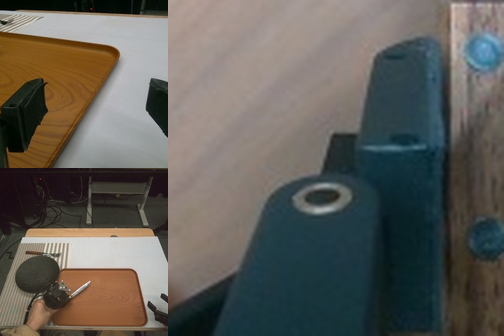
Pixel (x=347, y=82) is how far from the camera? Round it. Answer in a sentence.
The camera is 15 centimetres from pixel (x=347, y=82).

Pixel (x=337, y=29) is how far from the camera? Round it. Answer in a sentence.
The camera is 15 centimetres from pixel (x=337, y=29).

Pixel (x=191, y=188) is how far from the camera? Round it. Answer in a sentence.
The camera is 15 centimetres from pixel (x=191, y=188).

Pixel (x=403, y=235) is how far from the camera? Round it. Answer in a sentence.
The camera is 9 centimetres from pixel (x=403, y=235).

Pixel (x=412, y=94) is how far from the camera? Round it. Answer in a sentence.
The camera is 10 centimetres from pixel (x=412, y=94).

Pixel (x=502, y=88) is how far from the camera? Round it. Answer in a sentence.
The camera is 11 centimetres from pixel (x=502, y=88).

